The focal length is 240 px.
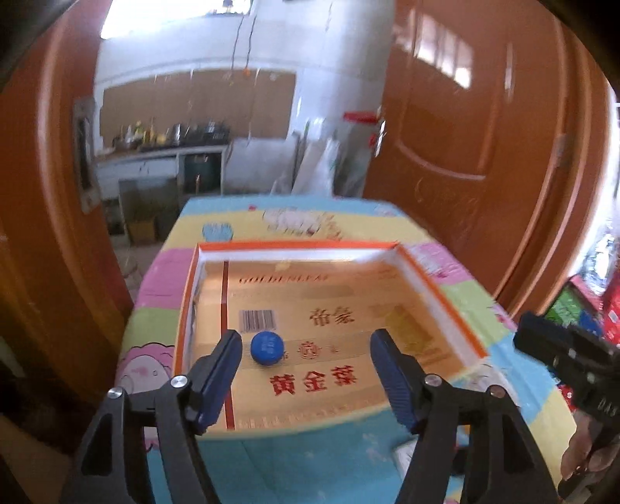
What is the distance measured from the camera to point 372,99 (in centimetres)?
181.0

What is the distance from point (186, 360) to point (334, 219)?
389 millimetres

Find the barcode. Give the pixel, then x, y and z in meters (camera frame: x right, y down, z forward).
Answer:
(257, 320), at (-0.051, 0.050, 0.233)

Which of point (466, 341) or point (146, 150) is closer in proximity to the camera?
point (466, 341)

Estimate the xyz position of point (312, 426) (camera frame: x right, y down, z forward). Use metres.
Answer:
(0.004, 0.122, 0.158)

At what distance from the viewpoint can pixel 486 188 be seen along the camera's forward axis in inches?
20.21

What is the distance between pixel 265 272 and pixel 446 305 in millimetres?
235

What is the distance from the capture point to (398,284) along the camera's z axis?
12.51 inches

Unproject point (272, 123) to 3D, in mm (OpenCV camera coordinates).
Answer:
(-304, -1277, 1763)

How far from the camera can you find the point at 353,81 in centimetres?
165.6

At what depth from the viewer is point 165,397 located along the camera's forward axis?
0.199 feet

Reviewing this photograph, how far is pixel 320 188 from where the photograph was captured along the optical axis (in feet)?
4.876

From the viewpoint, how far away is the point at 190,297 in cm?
22.2

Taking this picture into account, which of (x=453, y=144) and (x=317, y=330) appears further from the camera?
(x=453, y=144)

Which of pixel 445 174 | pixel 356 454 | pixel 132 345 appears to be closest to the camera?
pixel 356 454

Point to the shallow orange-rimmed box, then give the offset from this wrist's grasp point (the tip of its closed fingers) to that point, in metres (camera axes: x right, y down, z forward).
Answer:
(298, 245), offset (-0.012, -0.069, 0.190)

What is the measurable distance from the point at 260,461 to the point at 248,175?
210.3 centimetres

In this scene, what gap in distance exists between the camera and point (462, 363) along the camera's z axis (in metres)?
0.219

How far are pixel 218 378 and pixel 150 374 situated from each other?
0.457ft
